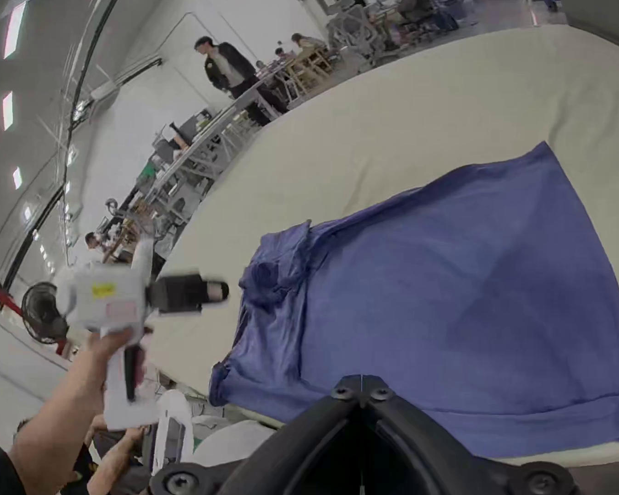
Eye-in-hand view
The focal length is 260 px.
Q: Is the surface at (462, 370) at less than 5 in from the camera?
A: No.
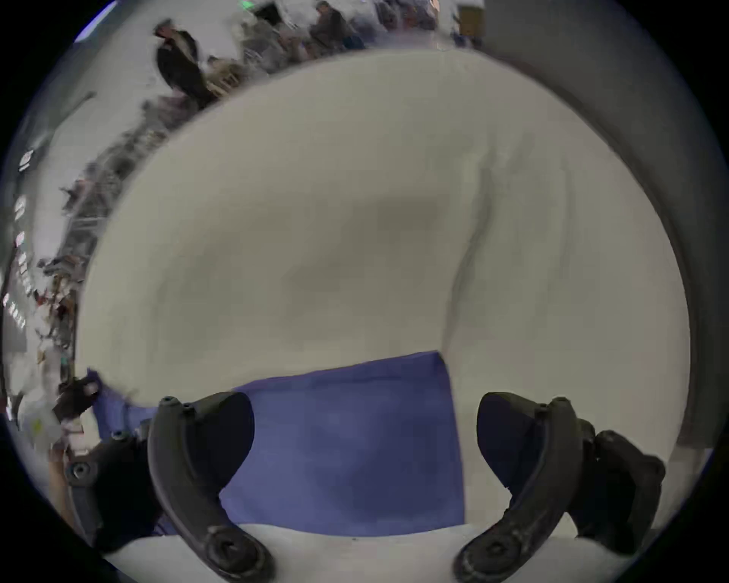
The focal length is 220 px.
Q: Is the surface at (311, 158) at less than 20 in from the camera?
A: Yes.
